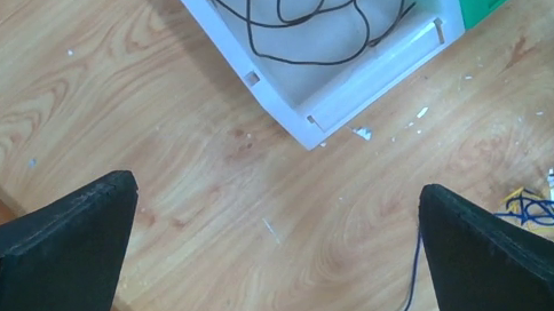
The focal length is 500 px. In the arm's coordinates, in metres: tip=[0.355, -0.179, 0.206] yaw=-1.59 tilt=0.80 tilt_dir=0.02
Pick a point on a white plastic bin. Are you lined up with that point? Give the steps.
White plastic bin: pixel (314, 96)
Where the gripper would land if it went straight down: (289, 130)
Offset right in the picture ≈ 0.016 m
Offset up in the picture ≈ 0.024 m
Picture right, in the arm's axes = (cos(yaw), sin(yaw)) = (cos(-1.59), sin(-1.59)) = (-0.019, -1.000)
Picture up, in the arm's axes = (-sin(yaw), cos(yaw)) = (1.000, -0.019)
Move = offset right × picture right + offset up × picture up = 0.016 × (-0.019, -1.000) + 0.024 × (1.000, -0.019) = (0.024, -0.016) m
Target = tip + move = (0.355, -0.179) + (0.024, -0.016) = (0.379, -0.195) m
Distance to move = √(0.024² + (-0.016)²) = 0.029 m
Lined up (within 0.02 m)? 0.029 ≥ 0.02, so no
